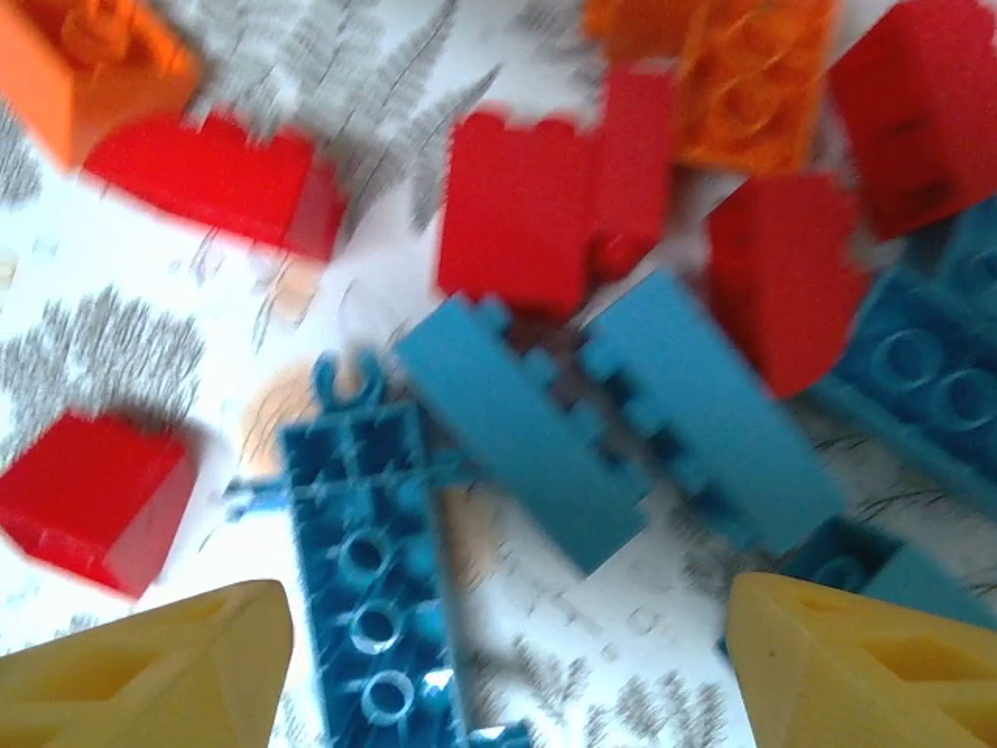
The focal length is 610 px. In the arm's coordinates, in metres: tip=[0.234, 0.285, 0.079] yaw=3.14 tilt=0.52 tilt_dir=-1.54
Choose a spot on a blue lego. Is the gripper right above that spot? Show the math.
Blue lego: at (711, 427)
Where the gripper would land: (512, 530)
Error right in the picture ≈ 0.042 m
Error up in the picture ≈ 0.026 m
Picture right, in the arm's axes = (cos(yaw), sin(yaw)) = (cos(3.14), sin(3.14)) = (-1.000, 0.002)
Picture up, in the arm's axes = (-sin(yaw), cos(yaw)) = (-0.002, -1.000)
Move = error right × picture right + error up × picture up = 0.042 × (-1.000, 0.002) + 0.026 × (-0.002, -1.000) = (-0.042, -0.026) m
Target = tip + move = (0.234, 0.285) + (-0.042, -0.026) = (0.192, 0.259) m
Distance to move = √((-0.042)² + (-0.026)²) = 0.049 m
Lined up (within 0.02 m)? 0.049 ≥ 0.02, so no
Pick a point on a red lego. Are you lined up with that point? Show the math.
Red lego: at (95, 497)
Where the gripper would land: (512, 530)
Error right in the picture ≈ -0.094 m
Error up in the picture ≈ 0.012 m
Picture right, in the arm's axes = (cos(yaw), sin(yaw)) = (cos(3.14), sin(3.14)) = (-1.000, 0.002)
Picture up, in the arm's axes = (-sin(yaw), cos(yaw)) = (-0.002, -1.000)
Move = error right × picture right + error up × picture up = -0.094 × (-1.000, 0.002) + 0.012 × (-0.002, -1.000) = (0.094, -0.012) m
Target = tip + move = (0.234, 0.285) + (0.094, -0.012) = (0.328, 0.273) m
Distance to move = √(0.094² + (-0.012)²) = 0.095 m
Lined up (within 0.02 m)? 0.095 ≥ 0.02, so no
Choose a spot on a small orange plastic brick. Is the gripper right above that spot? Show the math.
Small orange plastic brick: at (753, 55)
Where the gripper would land: (512, 530)
Error right in the picture ≈ 0.058 m
Error up in the picture ≈ 0.111 m
Picture right, in the arm's axes = (cos(yaw), sin(yaw)) = (cos(3.14), sin(3.14)) = (-1.000, 0.002)
Picture up, in the arm's axes = (-sin(yaw), cos(yaw)) = (-0.002, -1.000)
Move = error right × picture right + error up × picture up = 0.058 × (-1.000, 0.002) + 0.111 × (-0.002, -1.000) = (-0.058, -0.111) m
Target = tip + move = (0.234, 0.285) + (-0.058, -0.111) = (0.176, 0.174) m
Distance to move = √((-0.058)² + (-0.111)²) = 0.125 m
Lined up (within 0.02 m)? 0.125 ≥ 0.02, so no
